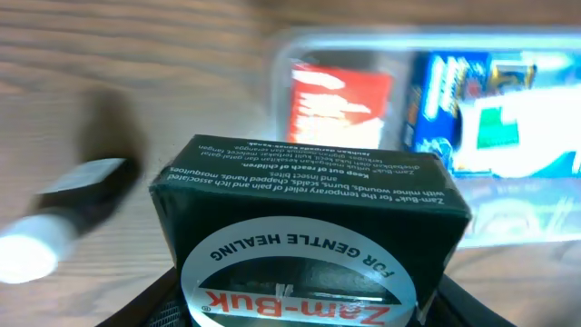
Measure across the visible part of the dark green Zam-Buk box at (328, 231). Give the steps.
Real span ≈ 6.2 cm
Edge pixels: (163, 231), (464, 231)
Span in the image = 464 - 163 = 301 px
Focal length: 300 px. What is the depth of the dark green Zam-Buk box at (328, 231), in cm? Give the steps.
Depth = focal length * real span / span in the image = 300 * 6.2 / 301 = 6.2 cm
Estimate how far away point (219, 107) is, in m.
0.243
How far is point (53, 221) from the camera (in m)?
0.164
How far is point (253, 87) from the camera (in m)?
0.240
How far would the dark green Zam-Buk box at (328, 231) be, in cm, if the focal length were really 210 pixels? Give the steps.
Depth = focal length * real span / span in the image = 210 * 6.2 / 301 = 4.3 cm
